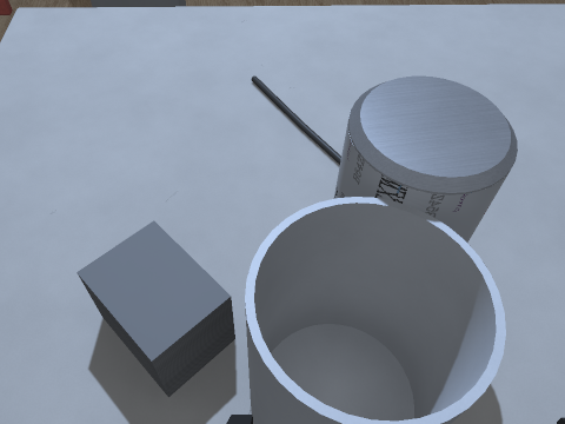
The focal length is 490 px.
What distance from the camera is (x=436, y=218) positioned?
0.19 meters

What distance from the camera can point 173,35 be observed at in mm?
435

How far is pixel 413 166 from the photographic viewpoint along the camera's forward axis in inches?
6.98

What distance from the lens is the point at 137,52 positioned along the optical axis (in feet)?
1.37

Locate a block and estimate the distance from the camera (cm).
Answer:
(161, 305), 22.1 cm

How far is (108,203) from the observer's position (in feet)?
1.04

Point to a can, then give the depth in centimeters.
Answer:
(427, 150), 18.3 centimeters

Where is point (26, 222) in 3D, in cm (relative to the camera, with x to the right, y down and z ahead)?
(-16.1, 0.6, 30.5)

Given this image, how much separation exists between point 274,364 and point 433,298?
8.6 cm

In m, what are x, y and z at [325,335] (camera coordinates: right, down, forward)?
(0.023, 0.066, 0.262)

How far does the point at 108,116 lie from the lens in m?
0.37

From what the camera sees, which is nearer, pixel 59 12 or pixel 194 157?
pixel 194 157

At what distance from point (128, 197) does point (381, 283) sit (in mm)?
181

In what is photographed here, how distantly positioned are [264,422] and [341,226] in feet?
0.27

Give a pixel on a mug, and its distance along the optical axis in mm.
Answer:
(369,318), 251 mm

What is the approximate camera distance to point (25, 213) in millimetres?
309

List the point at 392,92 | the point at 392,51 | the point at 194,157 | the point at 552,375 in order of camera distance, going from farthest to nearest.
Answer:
the point at 392,51
the point at 194,157
the point at 552,375
the point at 392,92

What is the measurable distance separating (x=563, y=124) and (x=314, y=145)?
194 millimetres

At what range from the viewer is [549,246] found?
308mm

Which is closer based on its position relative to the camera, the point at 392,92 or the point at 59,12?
the point at 392,92
